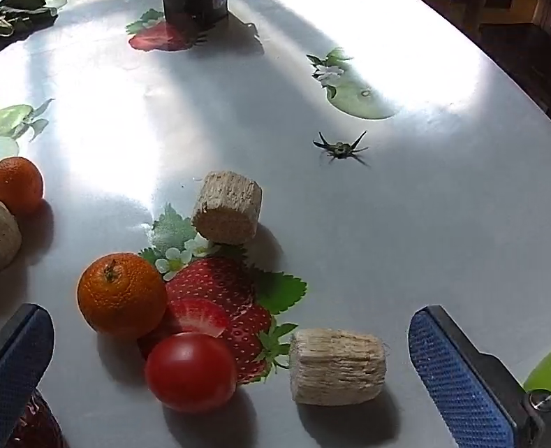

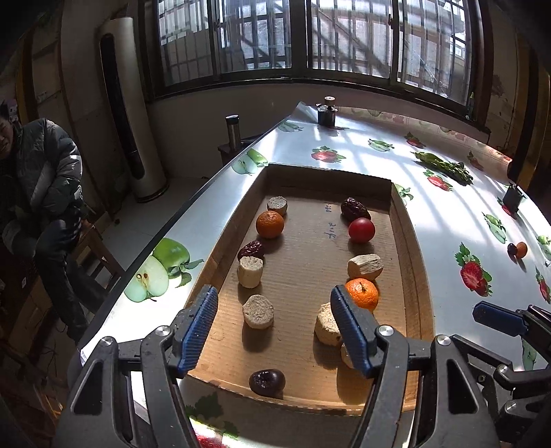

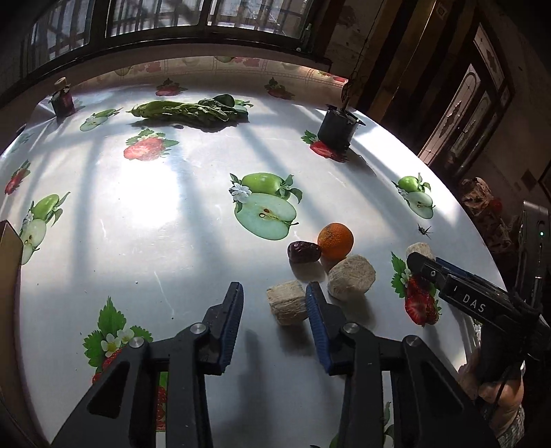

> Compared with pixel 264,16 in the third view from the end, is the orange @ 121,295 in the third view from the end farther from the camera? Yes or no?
No.
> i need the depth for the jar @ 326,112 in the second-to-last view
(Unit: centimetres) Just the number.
56.4
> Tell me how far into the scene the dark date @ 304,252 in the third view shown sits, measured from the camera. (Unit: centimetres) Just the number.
16.3
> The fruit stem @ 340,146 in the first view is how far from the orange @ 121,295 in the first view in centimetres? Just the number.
14.7
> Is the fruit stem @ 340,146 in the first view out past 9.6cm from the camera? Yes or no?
Yes.
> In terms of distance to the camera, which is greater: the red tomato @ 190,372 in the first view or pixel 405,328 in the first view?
pixel 405,328 in the first view
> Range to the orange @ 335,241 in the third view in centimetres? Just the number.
16.5
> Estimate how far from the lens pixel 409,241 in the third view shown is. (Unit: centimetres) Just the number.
23.0
